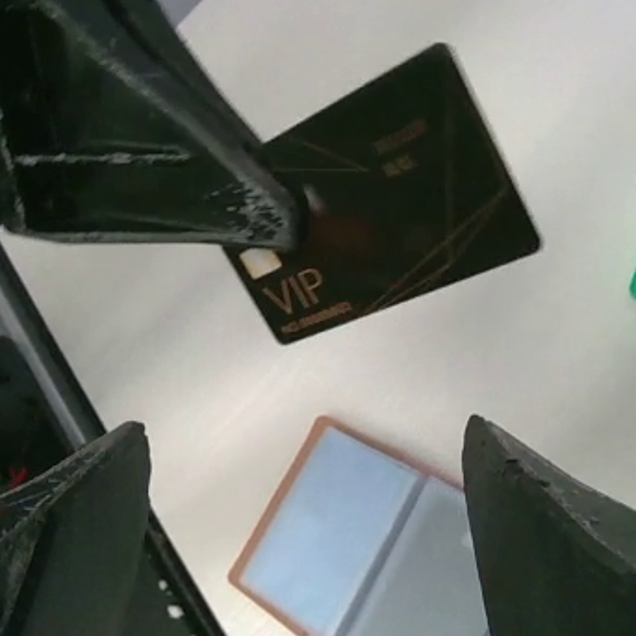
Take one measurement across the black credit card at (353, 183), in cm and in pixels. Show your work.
Real size ≈ 5.4 cm
Edges: (319, 111), (410, 300)
Size in the image = √((410 - 319)² + (300 - 111)²) = 210 px
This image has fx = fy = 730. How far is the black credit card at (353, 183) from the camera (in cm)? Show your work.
Depth = focal length · real size / size in the image = 730 · 5.4 / 210 = 18.8 cm
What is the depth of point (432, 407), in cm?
38.5
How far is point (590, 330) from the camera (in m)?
0.363
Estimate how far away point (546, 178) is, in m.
0.415
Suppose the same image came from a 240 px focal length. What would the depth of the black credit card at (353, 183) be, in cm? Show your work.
Depth = focal length · real size / size in the image = 240 · 5.4 / 210 = 6.2 cm
